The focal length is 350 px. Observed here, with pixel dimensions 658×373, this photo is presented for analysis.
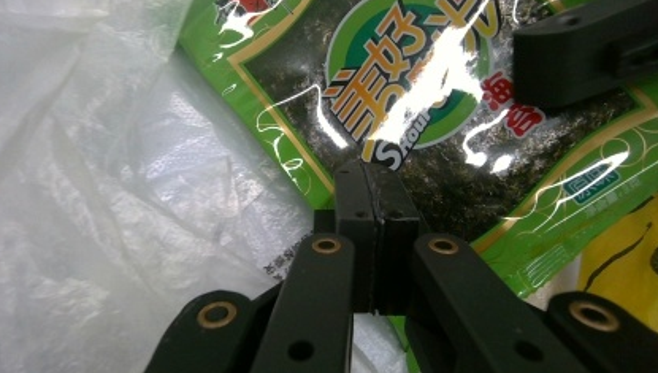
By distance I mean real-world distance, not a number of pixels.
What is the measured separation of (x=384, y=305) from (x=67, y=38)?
0.420 ft

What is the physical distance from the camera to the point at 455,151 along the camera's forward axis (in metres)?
0.12

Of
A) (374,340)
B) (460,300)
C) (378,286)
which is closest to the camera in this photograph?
(460,300)

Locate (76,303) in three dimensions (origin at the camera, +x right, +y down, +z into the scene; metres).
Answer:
(-0.067, 0.031, 0.091)

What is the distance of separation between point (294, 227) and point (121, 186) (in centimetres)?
5.4

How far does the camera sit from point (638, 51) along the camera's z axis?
98mm

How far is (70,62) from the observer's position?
4.30 inches

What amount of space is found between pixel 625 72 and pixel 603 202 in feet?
0.14

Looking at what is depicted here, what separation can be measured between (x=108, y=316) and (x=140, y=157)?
1.83 inches

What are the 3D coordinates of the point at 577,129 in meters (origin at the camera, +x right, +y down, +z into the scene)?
(0.085, -0.020, 0.117)

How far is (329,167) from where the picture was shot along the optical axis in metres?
0.11

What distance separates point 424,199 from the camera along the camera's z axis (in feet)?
0.36

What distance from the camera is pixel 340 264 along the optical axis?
0.07 m

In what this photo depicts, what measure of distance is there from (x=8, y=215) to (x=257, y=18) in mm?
93

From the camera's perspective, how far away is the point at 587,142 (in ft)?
0.38

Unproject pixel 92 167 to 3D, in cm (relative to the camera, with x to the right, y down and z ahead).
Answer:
(-7.1, -0.6, 10.2)

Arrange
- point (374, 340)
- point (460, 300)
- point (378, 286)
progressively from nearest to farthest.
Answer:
1. point (460, 300)
2. point (378, 286)
3. point (374, 340)

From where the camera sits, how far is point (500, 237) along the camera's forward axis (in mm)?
119

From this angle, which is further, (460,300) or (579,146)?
(579,146)

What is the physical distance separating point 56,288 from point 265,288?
5.5 cm

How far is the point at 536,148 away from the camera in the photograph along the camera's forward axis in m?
0.12

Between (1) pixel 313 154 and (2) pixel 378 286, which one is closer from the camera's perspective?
(2) pixel 378 286
